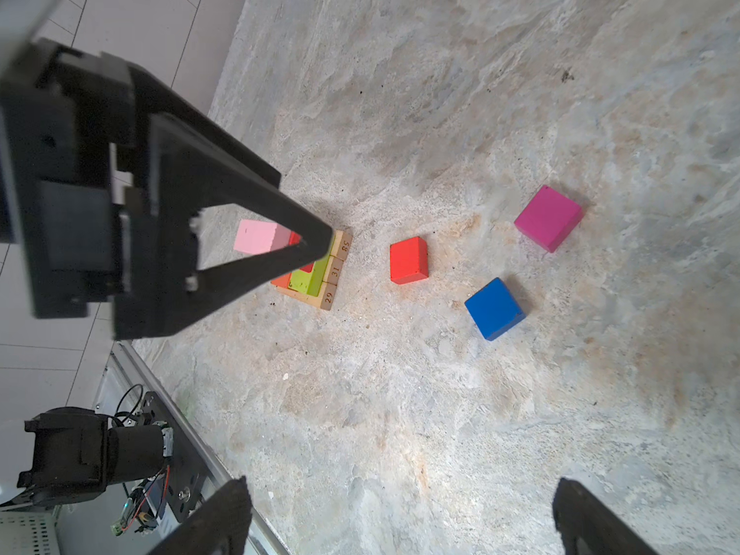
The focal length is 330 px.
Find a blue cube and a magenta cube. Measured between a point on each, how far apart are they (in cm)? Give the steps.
Blue cube: at (493, 308), depth ≈ 22.5 cm
Magenta cube: at (551, 214), depth ≈ 21.4 cm
Offset across the image ≈ 6.7 cm
Depth offset = 22.5 − 21.4 = 1.1 cm
Total distance = √(offset across the image² + depth offset²) = √(6.7² + 1.1²) = 6.8 cm
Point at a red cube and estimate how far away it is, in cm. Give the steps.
Position in the image: (408, 253)
Opposite edges: (408, 239), (409, 281)
Span in pixels = √((409 − 408)² + (281 − 239)²) = 42 px
Real span ≈ 3.3 cm
Depth = focal length × real span / span in pixels = 330 × 3.3 / 42 = 25.9 cm
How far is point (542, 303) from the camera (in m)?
0.221
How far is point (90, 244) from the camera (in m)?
0.106
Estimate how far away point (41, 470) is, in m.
0.331
